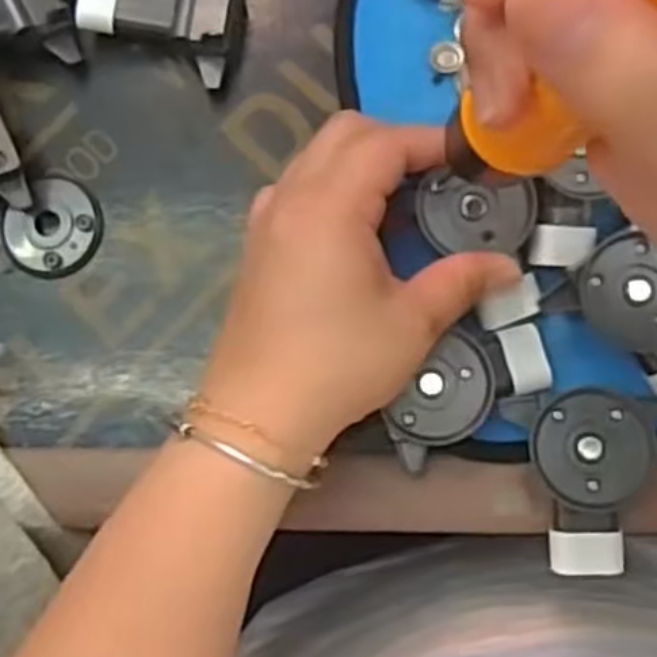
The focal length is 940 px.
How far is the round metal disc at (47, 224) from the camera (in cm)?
38.8
